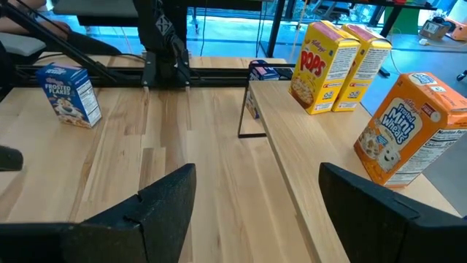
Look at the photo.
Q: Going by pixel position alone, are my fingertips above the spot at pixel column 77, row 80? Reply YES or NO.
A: NO
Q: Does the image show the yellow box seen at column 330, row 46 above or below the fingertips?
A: Above
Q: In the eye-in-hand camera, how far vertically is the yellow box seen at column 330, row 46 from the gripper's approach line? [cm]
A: Up: 5.1 centimetres
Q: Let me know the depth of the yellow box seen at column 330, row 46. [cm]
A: Approx. 31.7 centimetres
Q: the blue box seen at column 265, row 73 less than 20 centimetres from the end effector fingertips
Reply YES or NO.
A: NO
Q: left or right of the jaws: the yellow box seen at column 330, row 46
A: Right
